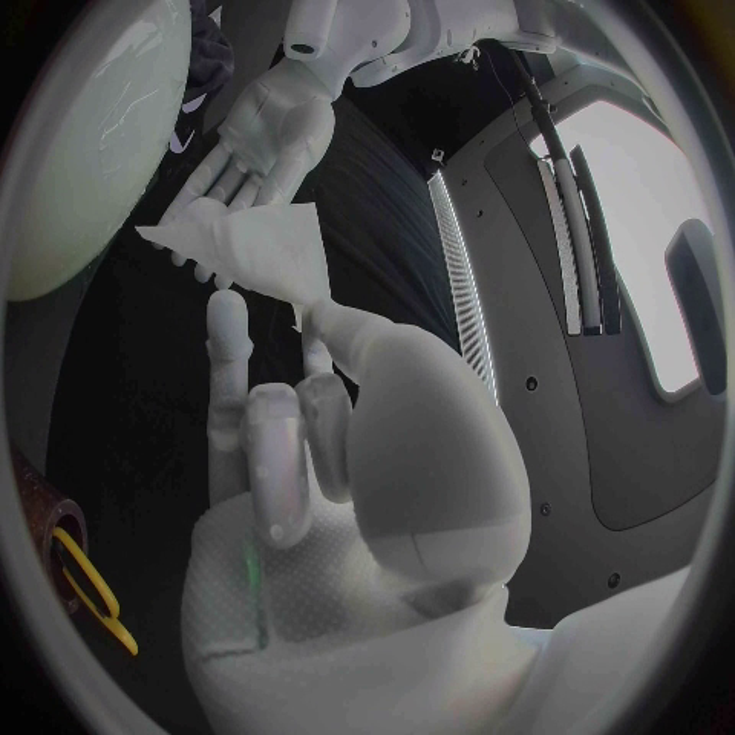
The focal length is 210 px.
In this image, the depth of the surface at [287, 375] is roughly 58.9 cm.
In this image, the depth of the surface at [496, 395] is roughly 113.0 cm.
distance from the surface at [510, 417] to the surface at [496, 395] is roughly 15.2 cm
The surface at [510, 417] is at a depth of 101.1 cm.
